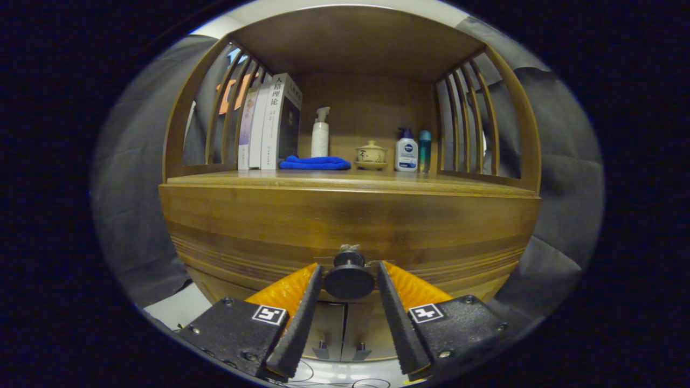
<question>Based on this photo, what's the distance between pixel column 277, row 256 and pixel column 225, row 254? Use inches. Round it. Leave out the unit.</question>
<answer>3</answer>
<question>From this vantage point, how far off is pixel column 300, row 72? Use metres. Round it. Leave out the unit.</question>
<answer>0.41</answer>
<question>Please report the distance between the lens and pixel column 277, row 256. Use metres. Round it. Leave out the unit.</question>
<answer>0.15</answer>
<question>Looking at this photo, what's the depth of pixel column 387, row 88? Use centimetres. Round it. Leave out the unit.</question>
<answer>44</answer>
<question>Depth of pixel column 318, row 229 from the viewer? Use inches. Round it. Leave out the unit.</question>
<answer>6</answer>
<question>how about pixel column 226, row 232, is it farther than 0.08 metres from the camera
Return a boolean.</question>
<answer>true</answer>
